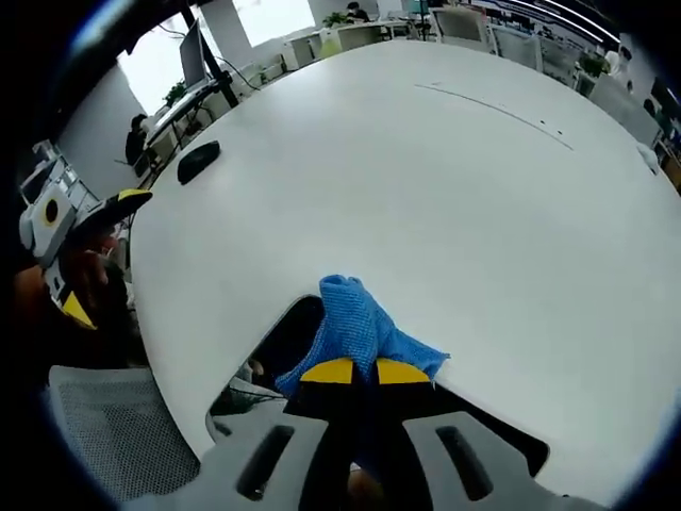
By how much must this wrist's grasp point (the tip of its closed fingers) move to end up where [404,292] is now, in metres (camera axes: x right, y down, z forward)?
(0.025, -0.032, 0.020)

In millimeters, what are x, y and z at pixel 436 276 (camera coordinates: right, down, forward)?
(60, 13, 148)

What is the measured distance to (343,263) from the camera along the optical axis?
0.550ft

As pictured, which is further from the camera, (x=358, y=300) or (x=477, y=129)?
(x=477, y=129)

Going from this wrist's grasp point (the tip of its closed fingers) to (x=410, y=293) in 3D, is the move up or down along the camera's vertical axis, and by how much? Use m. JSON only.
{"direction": "up", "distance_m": 0.031}

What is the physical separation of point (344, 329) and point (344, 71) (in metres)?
0.585

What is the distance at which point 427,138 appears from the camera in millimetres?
218

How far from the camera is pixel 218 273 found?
0.191 m

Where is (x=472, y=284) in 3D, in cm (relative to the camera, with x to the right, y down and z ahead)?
(8.5, 1.9, 13.9)

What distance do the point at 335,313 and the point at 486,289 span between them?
0.350 feet

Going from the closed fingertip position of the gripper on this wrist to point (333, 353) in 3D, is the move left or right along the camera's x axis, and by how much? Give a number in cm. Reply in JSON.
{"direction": "left", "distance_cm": 2.0}

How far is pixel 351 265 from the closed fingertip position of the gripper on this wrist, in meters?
0.063

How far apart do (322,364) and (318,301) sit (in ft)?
0.212

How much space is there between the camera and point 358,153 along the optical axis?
0.226 metres

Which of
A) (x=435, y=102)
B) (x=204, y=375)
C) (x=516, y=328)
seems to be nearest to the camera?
(x=516, y=328)

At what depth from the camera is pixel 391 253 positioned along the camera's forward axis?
16.3 centimetres

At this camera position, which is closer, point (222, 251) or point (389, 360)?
point (389, 360)

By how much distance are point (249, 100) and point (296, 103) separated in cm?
27.3

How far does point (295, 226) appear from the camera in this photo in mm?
195

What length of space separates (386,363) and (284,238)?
139 mm

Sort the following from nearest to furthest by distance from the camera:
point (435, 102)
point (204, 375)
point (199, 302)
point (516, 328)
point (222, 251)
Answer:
1. point (516, 328)
2. point (204, 375)
3. point (199, 302)
4. point (222, 251)
5. point (435, 102)

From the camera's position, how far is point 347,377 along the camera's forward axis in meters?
0.083

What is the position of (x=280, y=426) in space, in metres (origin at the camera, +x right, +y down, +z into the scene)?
(-0.022, 0.053, 0.054)

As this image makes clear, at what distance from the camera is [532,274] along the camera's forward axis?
0.130m

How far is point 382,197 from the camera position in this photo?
0.620 feet

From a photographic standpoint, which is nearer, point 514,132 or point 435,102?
point 514,132

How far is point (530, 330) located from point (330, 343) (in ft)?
0.446
